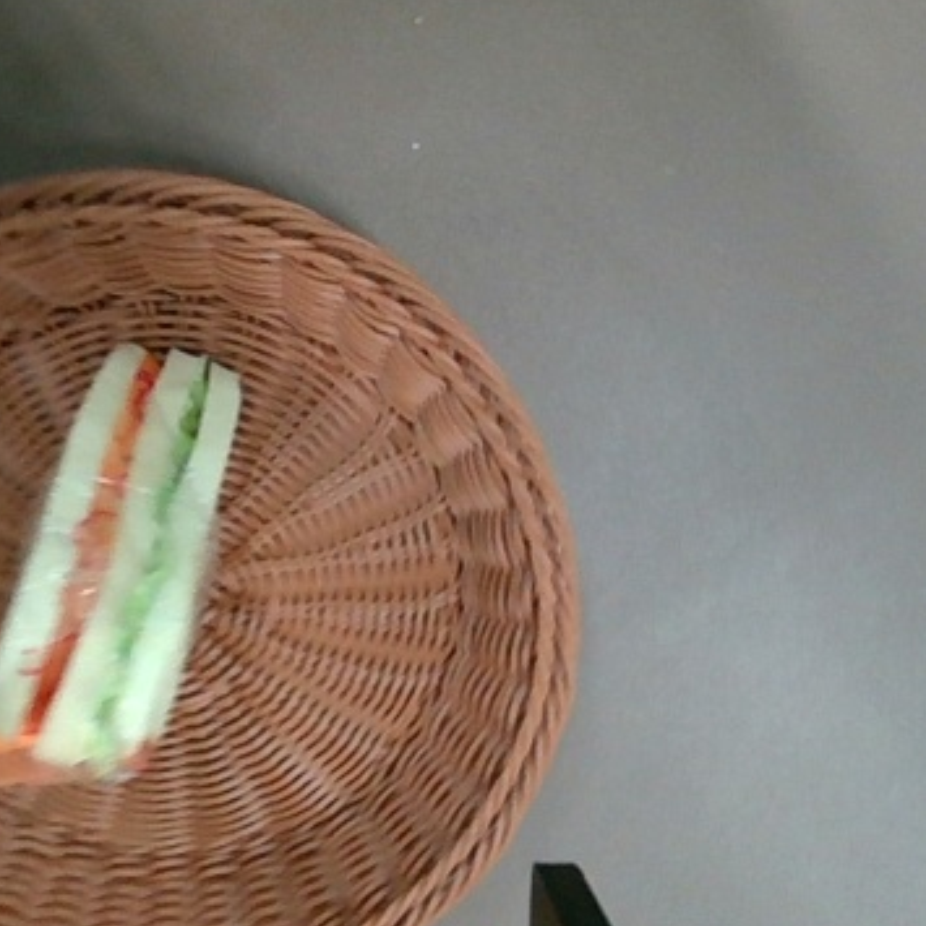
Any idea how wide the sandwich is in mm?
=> 52 mm
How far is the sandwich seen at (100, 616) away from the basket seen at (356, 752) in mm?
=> 136 mm
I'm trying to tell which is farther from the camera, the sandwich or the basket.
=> The basket
